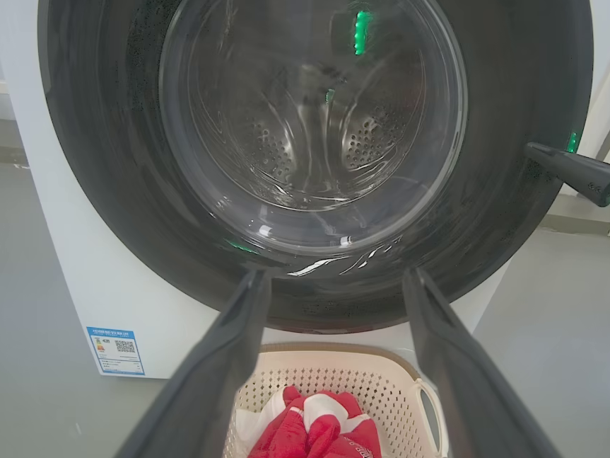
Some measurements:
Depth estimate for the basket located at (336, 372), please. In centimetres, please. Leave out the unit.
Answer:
52.6
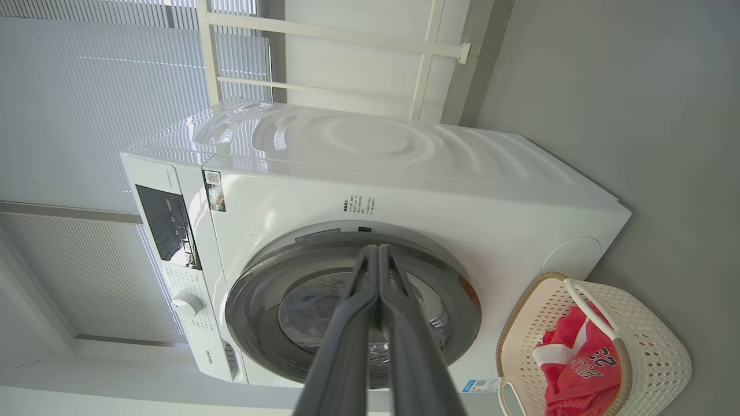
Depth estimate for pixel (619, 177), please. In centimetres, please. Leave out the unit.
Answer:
48.9
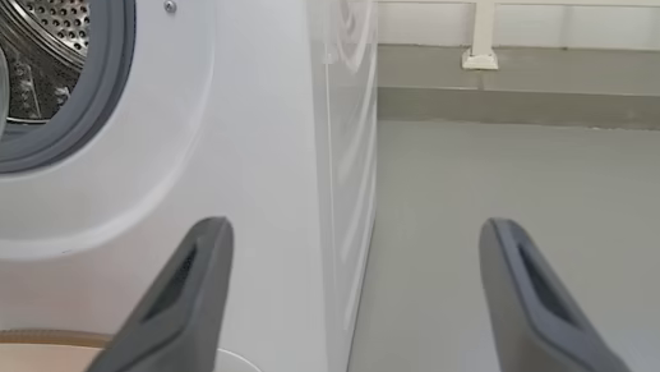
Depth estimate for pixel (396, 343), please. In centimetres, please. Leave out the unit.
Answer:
72.3
